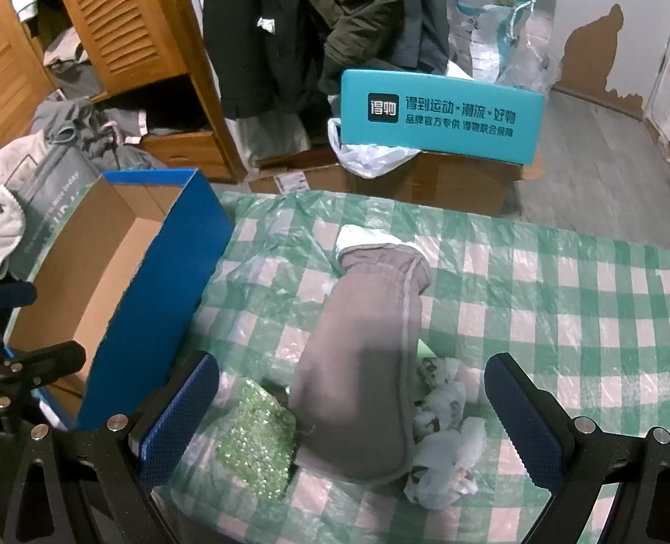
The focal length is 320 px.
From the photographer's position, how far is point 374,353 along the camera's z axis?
243 millimetres

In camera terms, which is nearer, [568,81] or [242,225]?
[242,225]

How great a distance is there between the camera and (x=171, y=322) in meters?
0.315

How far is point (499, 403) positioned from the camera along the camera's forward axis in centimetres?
8.7

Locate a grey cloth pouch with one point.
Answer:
(364, 365)

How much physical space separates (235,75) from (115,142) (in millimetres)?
658

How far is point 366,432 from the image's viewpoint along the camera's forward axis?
21.4 cm

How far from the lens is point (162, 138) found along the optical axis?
87.2 cm

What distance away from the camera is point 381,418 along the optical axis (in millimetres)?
221

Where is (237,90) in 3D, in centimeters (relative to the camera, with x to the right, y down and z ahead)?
(-19.8, -35.7, 54.4)

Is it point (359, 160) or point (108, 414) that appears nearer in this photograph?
point (108, 414)

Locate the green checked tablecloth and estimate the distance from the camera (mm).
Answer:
(546, 302), 297 mm

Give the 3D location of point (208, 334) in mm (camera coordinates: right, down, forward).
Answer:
(-139, 68, 330)

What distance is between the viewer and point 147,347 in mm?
280

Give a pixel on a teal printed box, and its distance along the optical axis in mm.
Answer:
(440,116), 454 mm

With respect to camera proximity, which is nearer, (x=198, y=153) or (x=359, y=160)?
(x=359, y=160)

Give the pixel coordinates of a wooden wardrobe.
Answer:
(119,23)

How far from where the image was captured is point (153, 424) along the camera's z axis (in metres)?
0.066

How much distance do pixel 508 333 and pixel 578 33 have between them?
1.529 meters

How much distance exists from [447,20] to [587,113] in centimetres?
124.9

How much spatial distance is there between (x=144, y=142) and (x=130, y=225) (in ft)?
2.110
